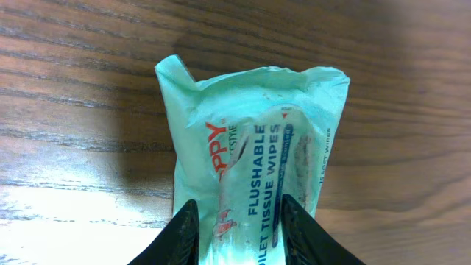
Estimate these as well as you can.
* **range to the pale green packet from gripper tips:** 4.1 cm.
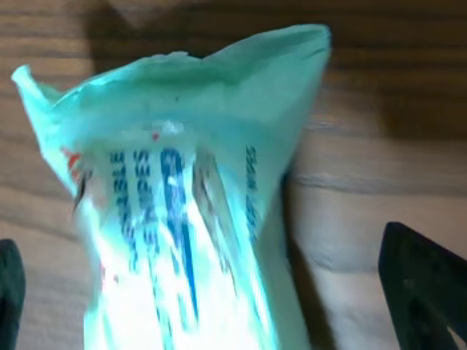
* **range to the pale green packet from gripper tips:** 3.0 cm.
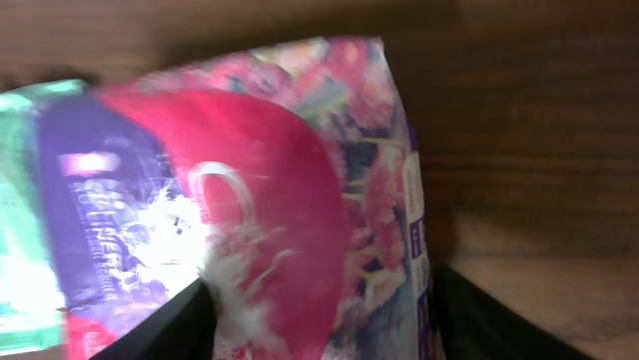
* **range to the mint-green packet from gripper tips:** 12.7 cm.
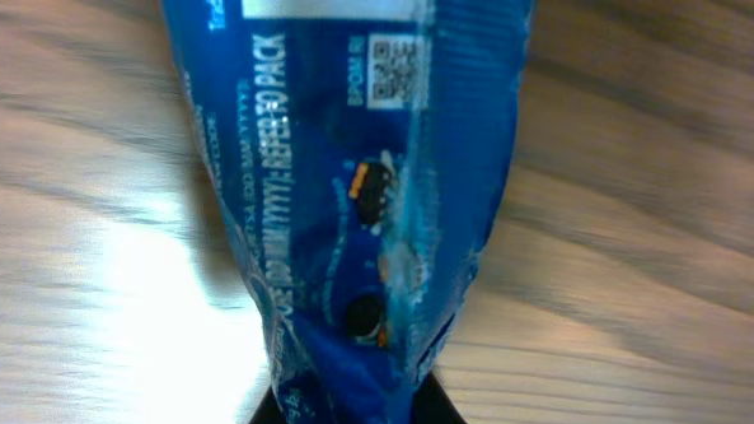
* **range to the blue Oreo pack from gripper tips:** 6.7 cm.
